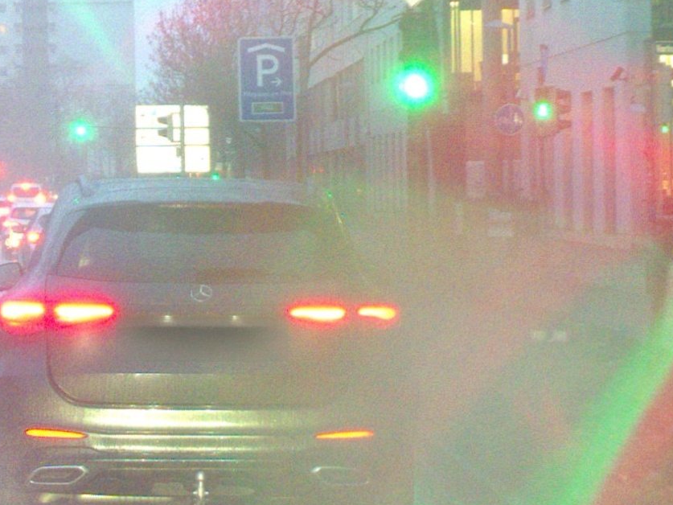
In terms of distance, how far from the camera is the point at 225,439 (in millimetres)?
10657

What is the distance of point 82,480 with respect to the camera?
421 inches

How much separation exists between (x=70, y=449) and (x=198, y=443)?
498mm

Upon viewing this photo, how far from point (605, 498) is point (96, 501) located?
2.47 meters

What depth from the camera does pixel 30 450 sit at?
10689 millimetres

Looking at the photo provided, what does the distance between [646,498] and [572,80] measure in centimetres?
3778

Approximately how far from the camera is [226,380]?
10.8 metres

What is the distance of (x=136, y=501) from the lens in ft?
35.1

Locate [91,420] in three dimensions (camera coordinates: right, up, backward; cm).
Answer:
(-95, -65, -1069)

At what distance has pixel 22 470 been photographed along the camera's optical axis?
10.7 meters

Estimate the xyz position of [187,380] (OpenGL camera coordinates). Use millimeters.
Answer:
(-580, -497, -10740)

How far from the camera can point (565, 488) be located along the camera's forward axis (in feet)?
43.0

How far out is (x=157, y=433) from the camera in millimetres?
10710

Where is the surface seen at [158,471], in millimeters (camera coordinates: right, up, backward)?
(-693, -850, -10731)

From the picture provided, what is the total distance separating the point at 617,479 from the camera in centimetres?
1279
